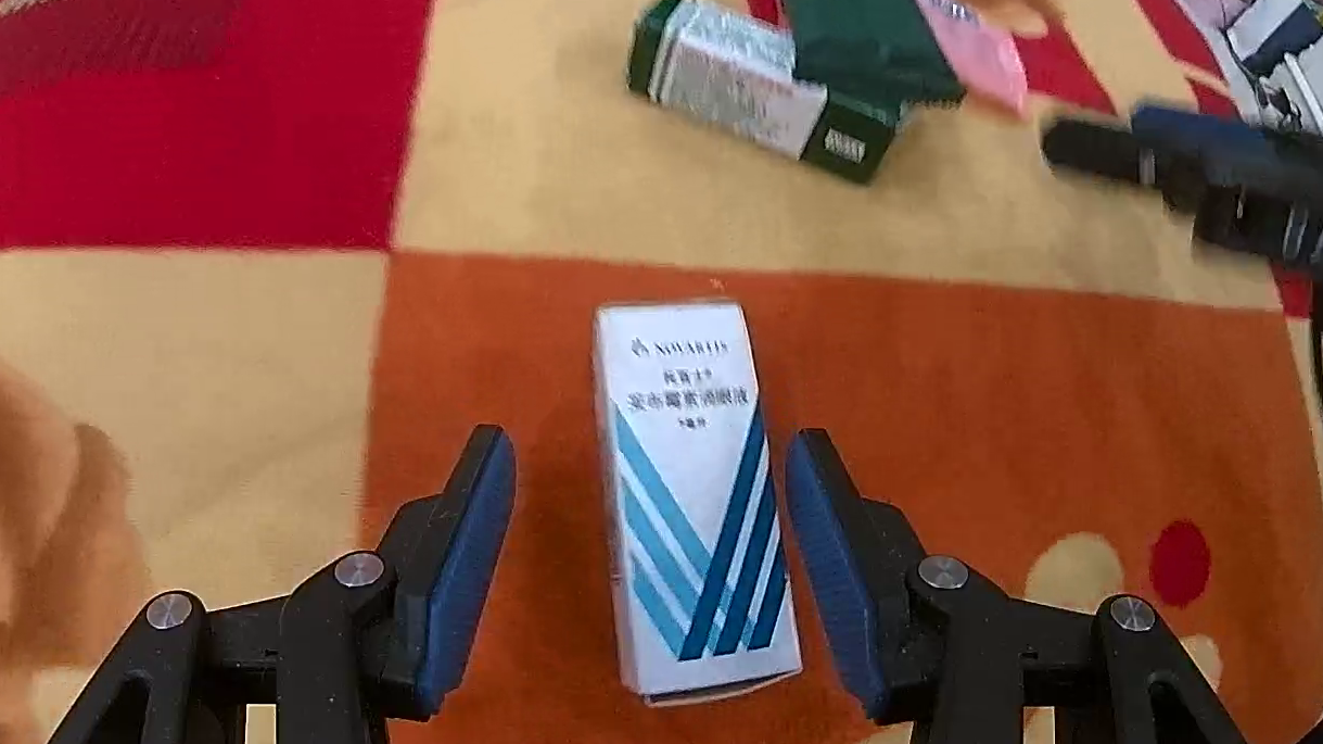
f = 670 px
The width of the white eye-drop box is 29 millimetres.
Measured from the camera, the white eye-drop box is 106 millimetres away.
